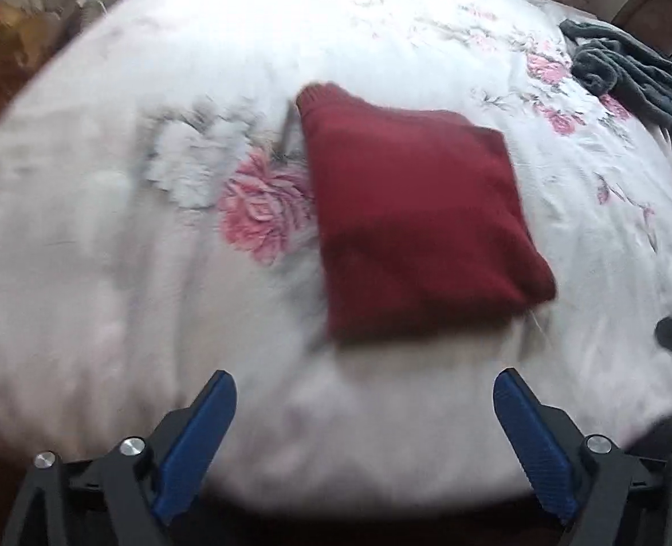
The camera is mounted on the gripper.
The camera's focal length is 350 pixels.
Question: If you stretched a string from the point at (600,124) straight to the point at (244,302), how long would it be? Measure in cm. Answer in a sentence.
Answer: The actual distance between the point at (600,124) and the point at (244,302) is close to 78.8 centimetres.

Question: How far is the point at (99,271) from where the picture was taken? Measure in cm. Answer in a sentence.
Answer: The distance from the camera to the point at (99,271) comes out to 29.0 centimetres.

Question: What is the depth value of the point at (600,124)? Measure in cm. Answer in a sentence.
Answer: The distance from the camera to the point at (600,124) is 55.8 centimetres.

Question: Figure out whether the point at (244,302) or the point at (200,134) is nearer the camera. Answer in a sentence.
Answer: Of the point at (200,134) and the point at (244,302), the lower depth value goes to the point at (244,302).

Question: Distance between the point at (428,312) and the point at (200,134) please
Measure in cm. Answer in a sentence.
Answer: The straight-line distance between the point at (428,312) and the point at (200,134) is 32.8 centimetres.

